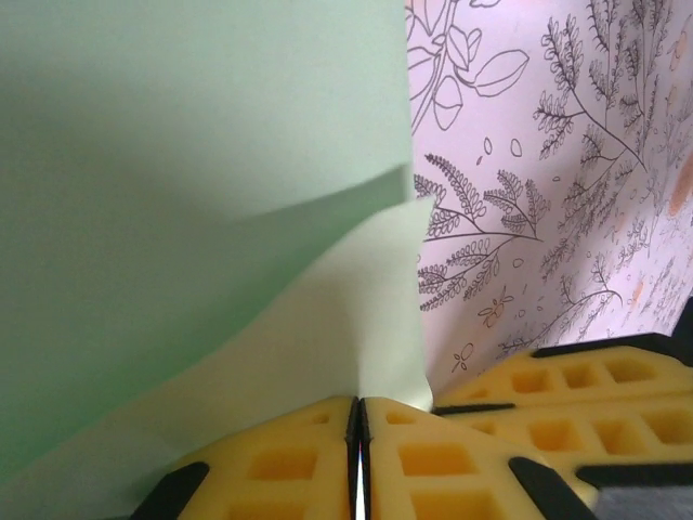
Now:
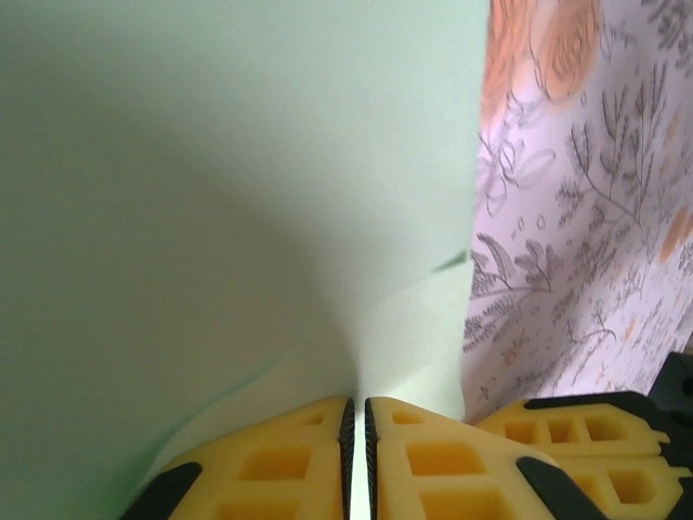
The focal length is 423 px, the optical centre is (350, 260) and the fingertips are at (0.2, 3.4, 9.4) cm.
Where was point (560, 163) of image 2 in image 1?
[536, 70]
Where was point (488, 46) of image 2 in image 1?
out of view
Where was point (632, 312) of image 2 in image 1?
[640, 271]
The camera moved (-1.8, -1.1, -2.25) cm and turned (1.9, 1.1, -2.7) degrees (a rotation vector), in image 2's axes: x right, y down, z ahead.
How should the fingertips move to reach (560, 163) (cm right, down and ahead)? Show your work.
In image 1: (536, 70)
Lens distortion: small
With the camera's turn undone = (536, 70) rotated by (-1.9, -1.1, 2.7) degrees = (532, 97)
Parallax in y = 97 − 163 = -66 px
Pixels from centre = 97 − 260 = -163 px
Depth = (focal length × move down − pixels from centre × move ahead) / parallax = (423 × (-1.1) − (-163) × (-2.25)) / (-66) = (-465.3 − 366.75) / (-66) = -832.05 / (-66) = 12.6 cm
Right of the camera = (x − centre x) × depth / focal length = (560 − 350) × 12.6 / 423 = 6.3 cm
Down from the camera = (y − centre y) × depth / focal length = (163 − 260) × 12.6 / 423 = -2.9 cm
From the fingertips = (right, down, depth) − fingertips = (6.3, -2.9, 12.6) − (0.2, 3.4, 9.4) = (6.1, -6.3, 3.2) cm
Is that point where the fingertips would close? no
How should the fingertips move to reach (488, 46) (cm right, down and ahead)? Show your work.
In image 1: out of view, so can't triangulate
Estimated depth ≈ 8.5 cm
Right of the camera = (x − centre x) × depth / focal length = (488 − 350) × 8.5 / 423 = 2.8 cm
Down from the camera = (y − centre y) × depth / focal length = (46 − 260) × 8.5 / 423 = -4.3 cm
From the fingertips = (right, down, depth) − fingertips = (2.8, -4.3, 8.5) − (0.2, 3.4, 9.4) = (2.6, -7.7, -0.9) cm
Is that point where the fingertips would close? no
